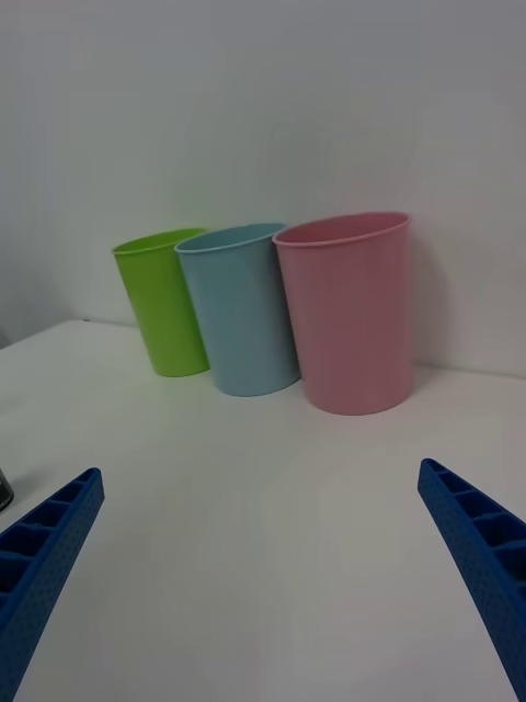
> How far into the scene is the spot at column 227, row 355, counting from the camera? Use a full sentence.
The spot at column 227, row 355 sits 60.6cm from the camera.
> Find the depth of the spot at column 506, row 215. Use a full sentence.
Along the camera's viewing axis, the spot at column 506, row 215 is 44.8cm out.
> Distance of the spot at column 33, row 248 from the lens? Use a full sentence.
Measured from the camera, the spot at column 33, row 248 is 106.9cm away.
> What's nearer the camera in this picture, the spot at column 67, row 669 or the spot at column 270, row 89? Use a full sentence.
Between the spot at column 67, row 669 and the spot at column 270, row 89, the one more in the foreground is the spot at column 67, row 669.
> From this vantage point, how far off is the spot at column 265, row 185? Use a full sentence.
Seen from the camera, the spot at column 265, row 185 lies at a depth of 60.7cm.
